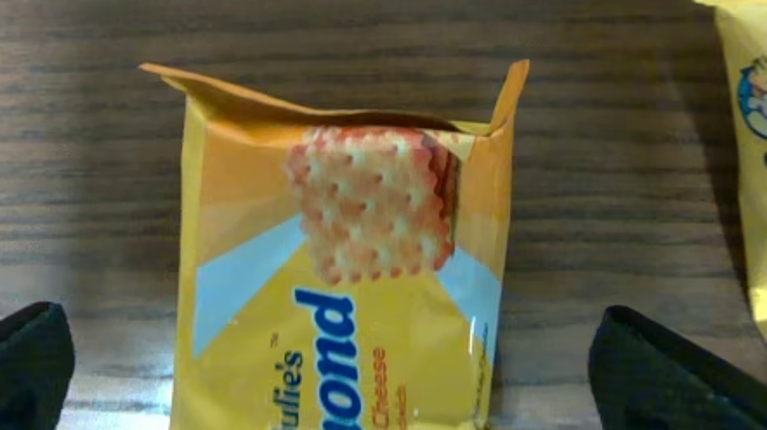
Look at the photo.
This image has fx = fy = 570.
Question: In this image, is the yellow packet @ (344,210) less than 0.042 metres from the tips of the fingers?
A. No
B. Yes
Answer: B.

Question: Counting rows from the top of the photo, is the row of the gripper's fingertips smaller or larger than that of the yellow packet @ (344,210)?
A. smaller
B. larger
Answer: B.

